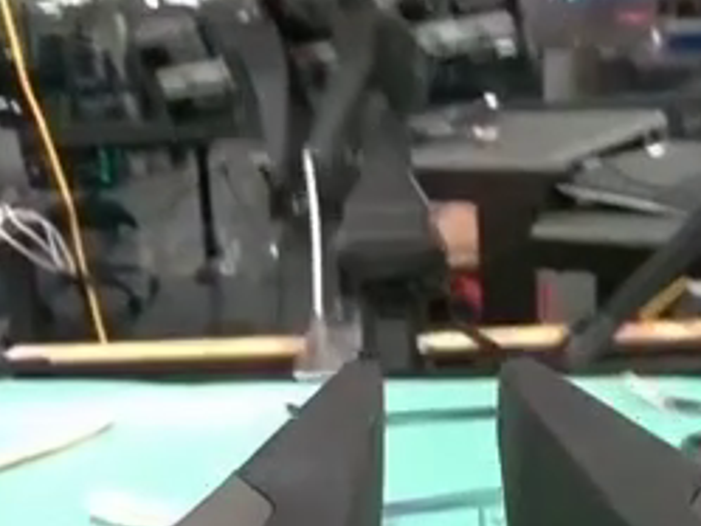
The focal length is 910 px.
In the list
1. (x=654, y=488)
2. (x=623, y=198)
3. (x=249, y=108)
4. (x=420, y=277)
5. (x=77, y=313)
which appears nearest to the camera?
(x=654, y=488)

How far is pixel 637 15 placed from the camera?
4.745 ft

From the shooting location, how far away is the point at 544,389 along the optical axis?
95 millimetres

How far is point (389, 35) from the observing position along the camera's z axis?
0.391 meters

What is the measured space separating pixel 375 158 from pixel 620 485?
2.213ft

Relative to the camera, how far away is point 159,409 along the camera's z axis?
2.405 feet

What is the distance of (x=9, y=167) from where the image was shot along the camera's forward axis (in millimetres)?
2381

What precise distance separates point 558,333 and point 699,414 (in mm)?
192

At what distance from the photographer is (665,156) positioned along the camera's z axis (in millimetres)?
1333

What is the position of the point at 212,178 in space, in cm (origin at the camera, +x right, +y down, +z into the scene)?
(-55.3, -34.1, 365.9)

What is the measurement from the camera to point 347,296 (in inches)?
30.21

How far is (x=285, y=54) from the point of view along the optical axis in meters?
0.405

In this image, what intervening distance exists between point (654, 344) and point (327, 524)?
774mm

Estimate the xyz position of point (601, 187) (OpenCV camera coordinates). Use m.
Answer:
(0.312, -0.095, 1.133)

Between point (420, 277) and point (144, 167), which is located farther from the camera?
point (144, 167)

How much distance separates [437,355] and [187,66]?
0.423 m

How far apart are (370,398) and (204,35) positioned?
1.203 ft

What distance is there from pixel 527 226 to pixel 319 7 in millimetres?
766

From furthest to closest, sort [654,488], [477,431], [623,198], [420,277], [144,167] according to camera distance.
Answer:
[144,167] > [623,198] > [420,277] > [477,431] > [654,488]

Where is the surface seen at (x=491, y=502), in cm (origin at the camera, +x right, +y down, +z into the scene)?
(8.7, 14.7, 56.6)

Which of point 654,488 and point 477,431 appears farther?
point 477,431

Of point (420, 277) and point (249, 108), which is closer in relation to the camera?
point (249, 108)

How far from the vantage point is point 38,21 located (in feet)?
11.692
